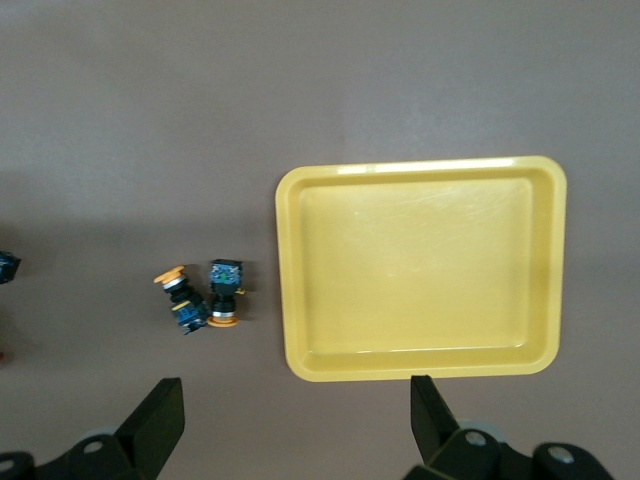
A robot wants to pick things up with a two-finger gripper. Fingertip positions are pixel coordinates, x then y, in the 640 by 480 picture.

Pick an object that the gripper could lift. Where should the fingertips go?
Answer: [[167, 306], [206, 287]]

